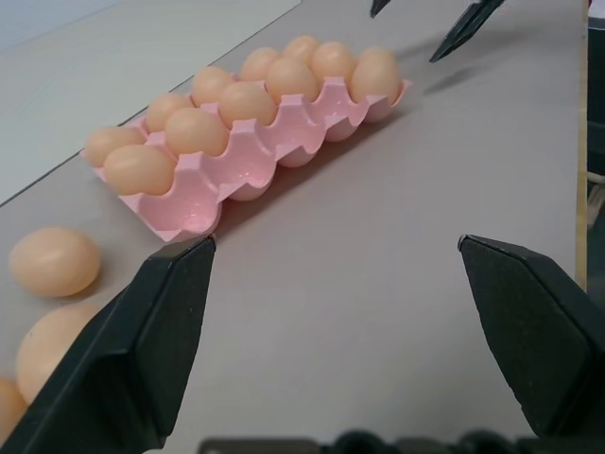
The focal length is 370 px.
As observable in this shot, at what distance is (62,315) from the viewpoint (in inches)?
6.45

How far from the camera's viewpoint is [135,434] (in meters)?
0.06

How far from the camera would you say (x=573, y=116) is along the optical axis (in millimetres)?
275

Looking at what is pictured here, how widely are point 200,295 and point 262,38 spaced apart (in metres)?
0.46

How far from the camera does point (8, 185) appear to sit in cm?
29.3

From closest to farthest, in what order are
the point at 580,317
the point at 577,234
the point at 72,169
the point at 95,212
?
the point at 580,317 < the point at 577,234 < the point at 95,212 < the point at 72,169

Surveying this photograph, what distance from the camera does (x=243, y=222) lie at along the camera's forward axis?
24.0cm

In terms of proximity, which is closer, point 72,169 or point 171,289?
point 171,289

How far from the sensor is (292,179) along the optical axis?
26.6 cm

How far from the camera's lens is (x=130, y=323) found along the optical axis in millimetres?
61

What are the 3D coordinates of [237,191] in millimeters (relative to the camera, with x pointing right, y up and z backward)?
(-39, 22, -219)

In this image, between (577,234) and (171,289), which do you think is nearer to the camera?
(171,289)

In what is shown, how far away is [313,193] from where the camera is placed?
25.1cm

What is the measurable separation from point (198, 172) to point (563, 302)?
0.678 ft

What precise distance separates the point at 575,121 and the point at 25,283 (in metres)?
0.37

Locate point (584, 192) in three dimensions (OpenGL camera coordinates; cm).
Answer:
(16.9, 2.2, -22.0)

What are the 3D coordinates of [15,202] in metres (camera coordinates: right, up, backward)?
(-0.218, 0.020, -0.276)

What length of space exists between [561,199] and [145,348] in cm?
24.3

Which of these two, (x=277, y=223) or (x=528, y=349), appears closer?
(x=528, y=349)

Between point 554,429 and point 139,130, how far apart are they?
292mm

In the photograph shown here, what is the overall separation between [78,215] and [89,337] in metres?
0.23

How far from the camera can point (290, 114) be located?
0.27 m

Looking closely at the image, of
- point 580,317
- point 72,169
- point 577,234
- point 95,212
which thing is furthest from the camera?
point 72,169
